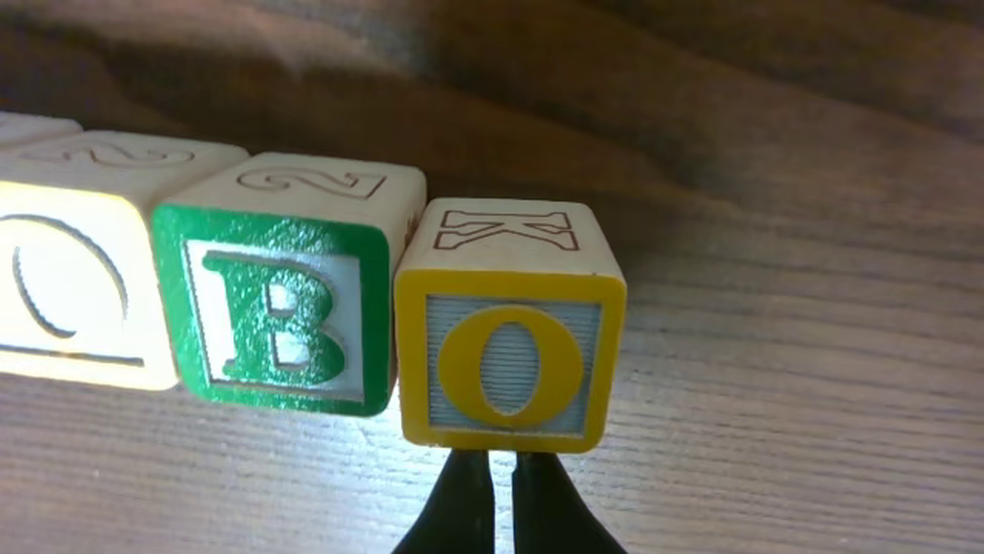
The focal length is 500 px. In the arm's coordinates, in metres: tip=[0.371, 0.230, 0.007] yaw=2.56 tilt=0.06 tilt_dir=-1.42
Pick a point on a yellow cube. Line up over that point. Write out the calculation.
Yellow cube: at (511, 283)
Spot straight below the gripper: (489, 407)
Offset right in the picture ~ 0.004 m
Offset up in the picture ~ 0.043 m
Picture right, in the arm's axes = (cos(yaw), sin(yaw)) = (cos(2.56), sin(2.56)) = (-0.836, 0.549)
Picture up, in the arm's axes = (-sin(yaw), cos(yaw)) = (-0.549, -0.836)
Move = offset right * picture right + offset up * picture up = 0.004 * (-0.836, 0.549) + 0.043 * (-0.549, -0.836) = (-0.027, -0.034) m
New position = tip + move = (0.371, 0.230) + (-0.027, -0.034) = (0.344, 0.196) m
Length of the move = sqrt((-0.027)**2 + (-0.034)**2) = 0.043 m
Lined up to begin with (within 0.02 m)? 0.043 >= 0.02, so no
